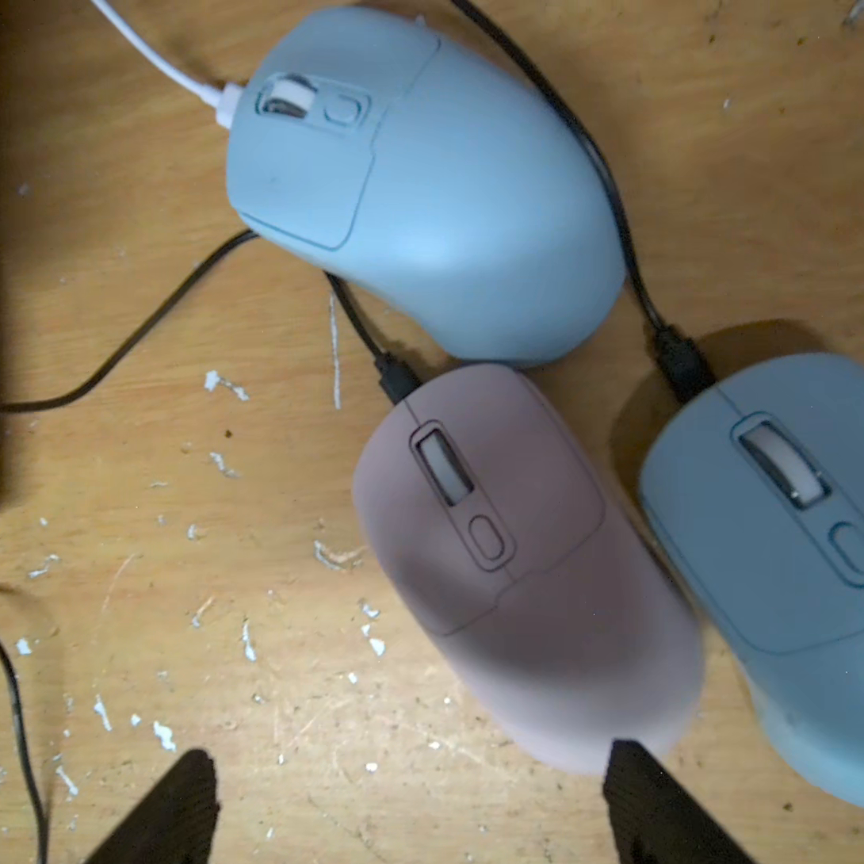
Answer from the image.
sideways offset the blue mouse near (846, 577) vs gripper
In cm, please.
right: 9.0
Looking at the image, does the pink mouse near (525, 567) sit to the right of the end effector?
Yes
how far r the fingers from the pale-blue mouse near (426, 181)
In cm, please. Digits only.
11.3
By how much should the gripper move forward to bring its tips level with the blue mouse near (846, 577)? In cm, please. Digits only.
2.6
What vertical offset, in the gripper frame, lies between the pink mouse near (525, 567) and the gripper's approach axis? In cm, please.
up: 1.5
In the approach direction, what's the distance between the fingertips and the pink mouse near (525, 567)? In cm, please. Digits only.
3.8
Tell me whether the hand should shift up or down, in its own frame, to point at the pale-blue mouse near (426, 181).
up
